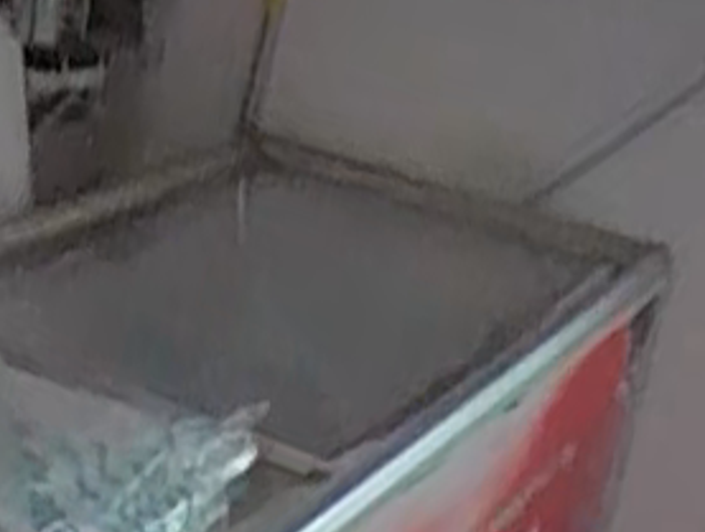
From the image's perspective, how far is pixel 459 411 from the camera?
1.615 m

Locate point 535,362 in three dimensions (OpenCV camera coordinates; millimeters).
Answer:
(209, 111, 1826)

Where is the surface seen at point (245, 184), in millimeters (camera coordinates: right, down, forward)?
(-157, -120, 2317)

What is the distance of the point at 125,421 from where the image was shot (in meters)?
1.421

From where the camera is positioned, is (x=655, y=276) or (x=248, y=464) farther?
(x=655, y=276)

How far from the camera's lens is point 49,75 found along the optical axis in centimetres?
214.8

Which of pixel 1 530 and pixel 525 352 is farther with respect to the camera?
pixel 525 352

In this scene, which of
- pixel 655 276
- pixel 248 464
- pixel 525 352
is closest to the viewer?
pixel 248 464

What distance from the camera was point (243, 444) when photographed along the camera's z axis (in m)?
1.448

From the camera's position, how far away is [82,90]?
2.129 meters

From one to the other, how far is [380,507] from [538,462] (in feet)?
1.852

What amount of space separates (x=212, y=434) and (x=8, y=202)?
0.601 m

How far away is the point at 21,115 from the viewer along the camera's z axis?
1.990m

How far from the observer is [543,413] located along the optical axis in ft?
6.322

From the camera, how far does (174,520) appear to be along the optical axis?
4.150 ft

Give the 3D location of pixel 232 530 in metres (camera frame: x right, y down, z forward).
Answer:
(-0.100, 0.222, 1.306)

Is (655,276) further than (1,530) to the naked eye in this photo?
Yes

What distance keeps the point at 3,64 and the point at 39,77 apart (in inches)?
6.50

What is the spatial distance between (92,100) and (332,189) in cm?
52.1

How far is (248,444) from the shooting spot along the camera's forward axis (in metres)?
1.447

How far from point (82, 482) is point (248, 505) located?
160 mm

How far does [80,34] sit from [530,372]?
2.624 feet

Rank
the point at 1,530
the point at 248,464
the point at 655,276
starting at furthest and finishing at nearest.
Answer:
1. the point at 655,276
2. the point at 248,464
3. the point at 1,530
